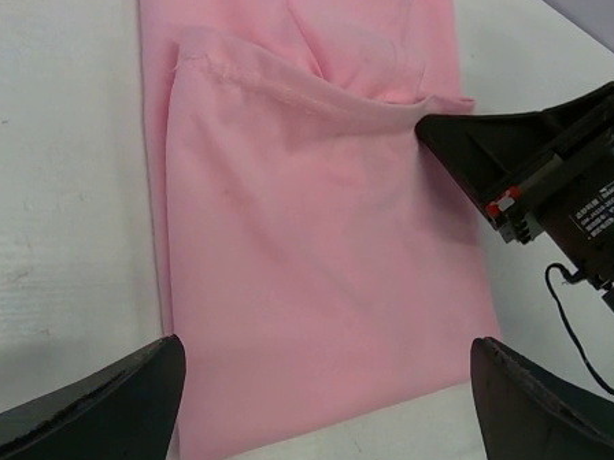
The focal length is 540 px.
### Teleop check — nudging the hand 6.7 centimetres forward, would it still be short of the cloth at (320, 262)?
Yes

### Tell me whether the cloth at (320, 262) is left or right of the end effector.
left

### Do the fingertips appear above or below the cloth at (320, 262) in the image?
Below

